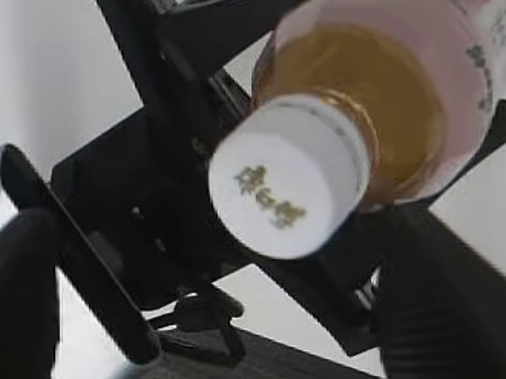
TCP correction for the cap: 1cm to the right, 1cm up
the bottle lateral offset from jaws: 4cm to the right
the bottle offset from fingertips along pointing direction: 4cm
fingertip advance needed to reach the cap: 1cm
